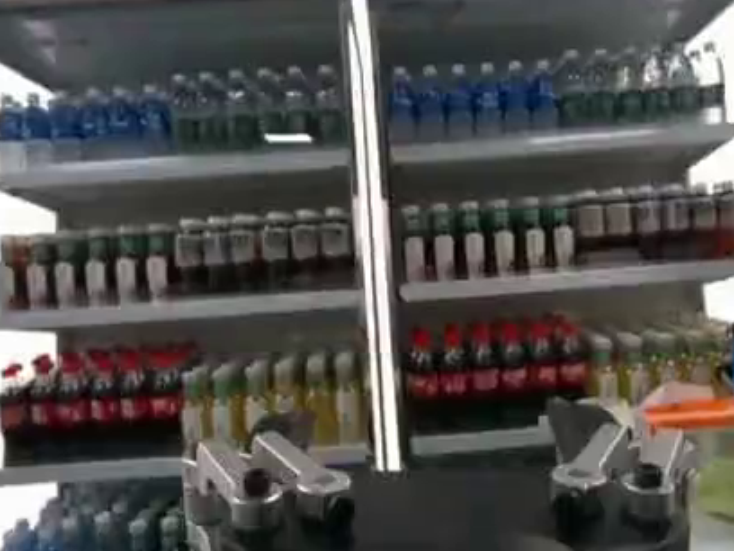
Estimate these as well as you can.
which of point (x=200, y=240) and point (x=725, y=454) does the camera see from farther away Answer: When point (x=200, y=240) and point (x=725, y=454) are compared by camera distance, the farther is point (x=200, y=240).
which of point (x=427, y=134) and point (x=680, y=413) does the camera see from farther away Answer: When point (x=427, y=134) and point (x=680, y=413) are compared by camera distance, the farther is point (x=427, y=134).
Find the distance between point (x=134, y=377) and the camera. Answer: Point (x=134, y=377) has a depth from the camera of 145 centimetres.
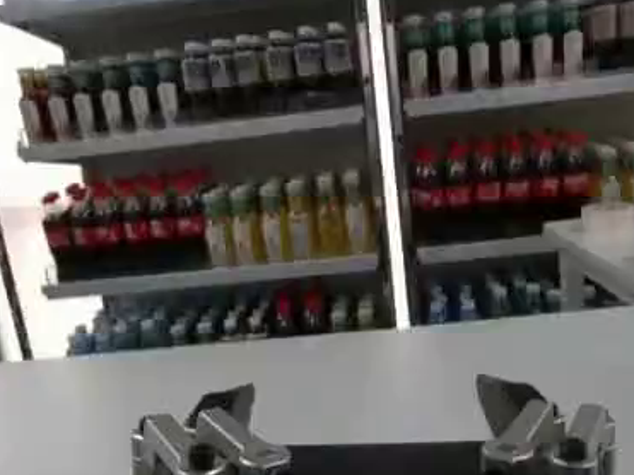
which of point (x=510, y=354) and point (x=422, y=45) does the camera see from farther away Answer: When point (x=510, y=354) and point (x=422, y=45) are compared by camera distance, the farther is point (x=422, y=45).
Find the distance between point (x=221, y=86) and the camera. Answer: Point (x=221, y=86) has a depth from the camera of 144 centimetres.
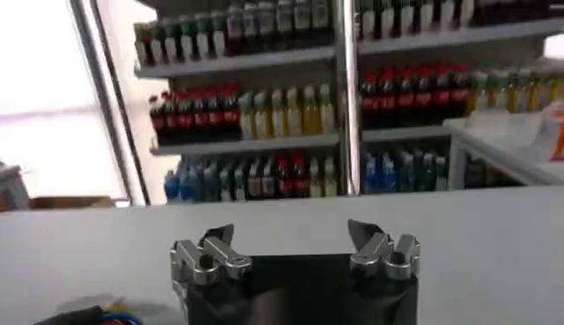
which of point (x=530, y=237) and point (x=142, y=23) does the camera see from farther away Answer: When point (x=530, y=237) and point (x=142, y=23) are compared by camera distance, the farther is point (x=142, y=23).
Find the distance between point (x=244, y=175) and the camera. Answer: Point (x=244, y=175) has a depth from the camera of 137 centimetres.
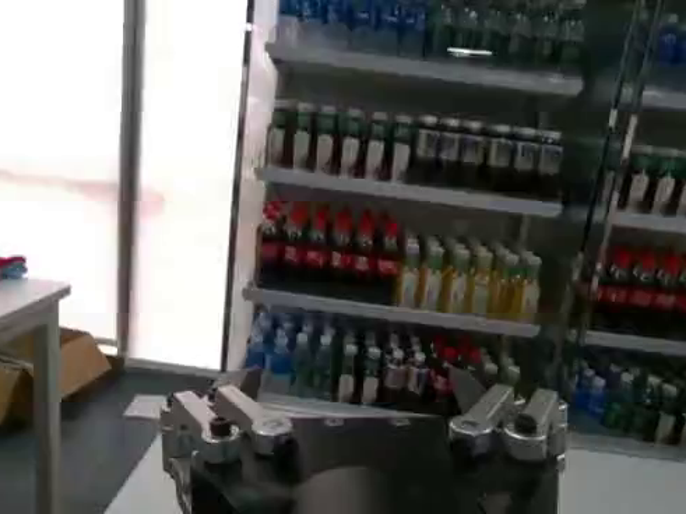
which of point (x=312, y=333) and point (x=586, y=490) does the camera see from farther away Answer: When point (x=312, y=333) and point (x=586, y=490) are compared by camera distance, the farther is point (x=312, y=333).
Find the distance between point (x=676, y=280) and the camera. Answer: Point (x=676, y=280) has a depth from the camera of 136 centimetres.
